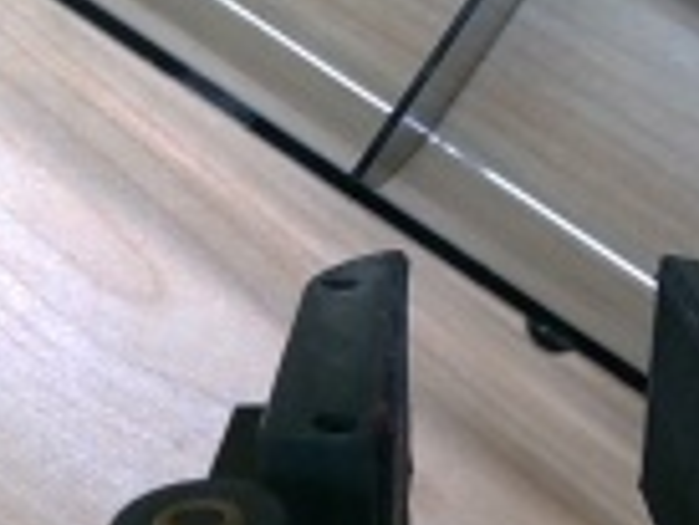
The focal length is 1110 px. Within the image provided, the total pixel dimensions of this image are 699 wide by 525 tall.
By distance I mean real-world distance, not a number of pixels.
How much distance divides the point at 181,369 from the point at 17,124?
0.144 ft

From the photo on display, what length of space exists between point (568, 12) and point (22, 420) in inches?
3.95

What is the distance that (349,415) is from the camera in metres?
0.07

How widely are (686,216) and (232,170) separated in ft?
0.22

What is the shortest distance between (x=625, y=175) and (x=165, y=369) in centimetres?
7.3

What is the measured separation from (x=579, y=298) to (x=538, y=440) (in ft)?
0.07

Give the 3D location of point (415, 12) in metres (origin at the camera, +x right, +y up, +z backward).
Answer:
(0.010, 0.036, -0.162)

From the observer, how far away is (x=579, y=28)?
159 millimetres

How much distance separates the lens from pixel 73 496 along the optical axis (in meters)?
0.17

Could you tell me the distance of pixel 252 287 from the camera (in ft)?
0.54

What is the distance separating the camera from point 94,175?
0.553 feet

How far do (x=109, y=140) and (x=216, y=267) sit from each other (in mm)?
25

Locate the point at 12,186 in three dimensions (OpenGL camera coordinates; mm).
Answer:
(-50, 11, -170)

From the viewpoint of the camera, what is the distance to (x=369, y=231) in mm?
163

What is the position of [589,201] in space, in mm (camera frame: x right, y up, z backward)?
(35, 9, -158)

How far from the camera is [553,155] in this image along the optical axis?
0.16 m

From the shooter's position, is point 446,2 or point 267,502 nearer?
point 267,502

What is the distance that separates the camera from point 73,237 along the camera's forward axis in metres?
0.17

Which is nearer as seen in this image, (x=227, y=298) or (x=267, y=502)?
(x=267, y=502)

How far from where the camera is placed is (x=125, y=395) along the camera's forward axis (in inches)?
6.57
